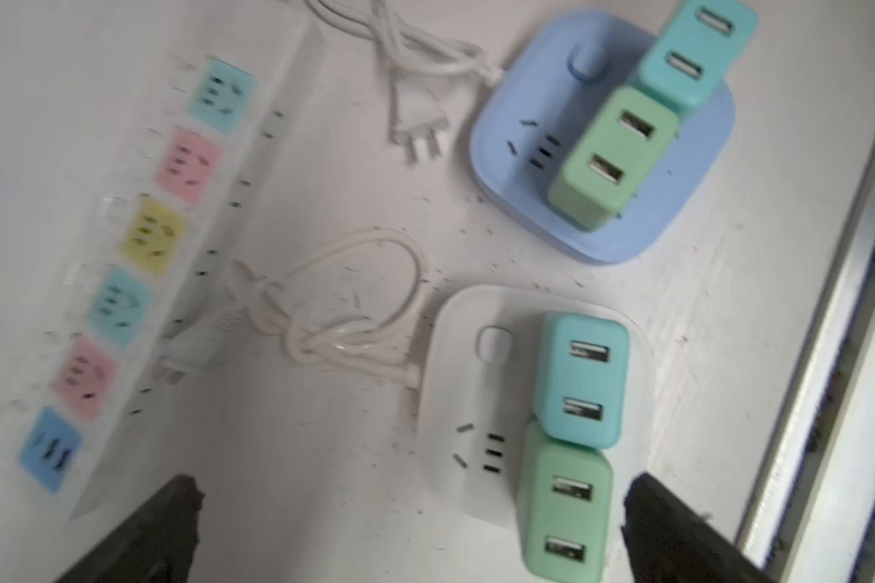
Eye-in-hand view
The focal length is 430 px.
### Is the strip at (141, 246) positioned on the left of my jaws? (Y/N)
Y

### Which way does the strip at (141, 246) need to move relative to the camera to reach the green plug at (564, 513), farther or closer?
closer

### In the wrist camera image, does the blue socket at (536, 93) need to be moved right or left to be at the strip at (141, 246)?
left

